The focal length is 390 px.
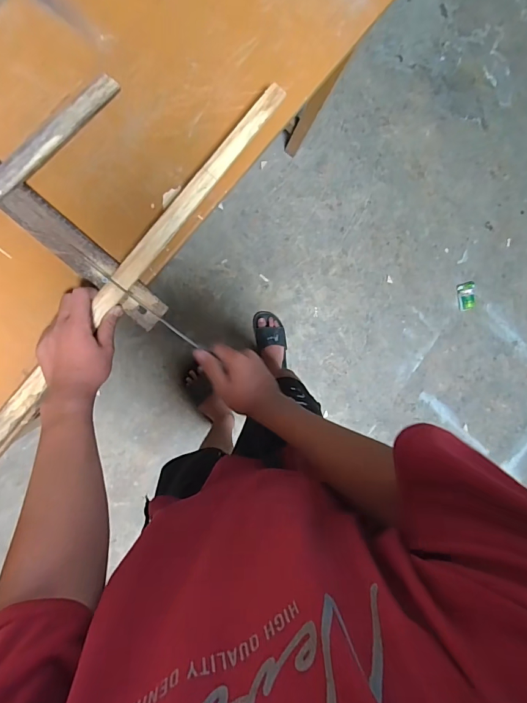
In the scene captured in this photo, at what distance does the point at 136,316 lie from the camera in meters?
0.576

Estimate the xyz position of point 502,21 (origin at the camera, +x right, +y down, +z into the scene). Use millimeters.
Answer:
(907, -1255, 1497)

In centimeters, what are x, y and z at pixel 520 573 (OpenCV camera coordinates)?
(14.1, 12.2, 21.6)

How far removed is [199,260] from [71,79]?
810mm

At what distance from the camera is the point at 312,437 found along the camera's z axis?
0.523 metres

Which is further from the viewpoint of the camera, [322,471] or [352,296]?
[352,296]

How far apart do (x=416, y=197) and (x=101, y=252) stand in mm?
1318

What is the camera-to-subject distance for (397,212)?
148.8cm

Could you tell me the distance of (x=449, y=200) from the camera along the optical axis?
4.958 feet

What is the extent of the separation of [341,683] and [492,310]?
166.0cm

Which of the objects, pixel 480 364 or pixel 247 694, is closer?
pixel 247 694

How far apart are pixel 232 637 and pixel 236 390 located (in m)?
0.325

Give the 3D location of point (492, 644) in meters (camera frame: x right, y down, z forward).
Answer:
(0.107, 0.137, 0.185)

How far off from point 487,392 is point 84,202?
5.249 feet

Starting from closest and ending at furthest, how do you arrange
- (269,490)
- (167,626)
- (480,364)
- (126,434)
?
(167,626)
(269,490)
(126,434)
(480,364)

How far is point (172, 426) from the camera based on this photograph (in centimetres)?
138.4

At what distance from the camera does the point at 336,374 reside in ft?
4.882

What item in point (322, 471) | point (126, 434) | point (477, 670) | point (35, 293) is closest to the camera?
point (477, 670)

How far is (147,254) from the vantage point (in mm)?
563

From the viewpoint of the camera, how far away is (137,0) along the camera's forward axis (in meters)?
0.571

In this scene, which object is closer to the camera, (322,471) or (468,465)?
(468,465)

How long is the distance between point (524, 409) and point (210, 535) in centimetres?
168.4

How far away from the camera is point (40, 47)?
54.1 cm
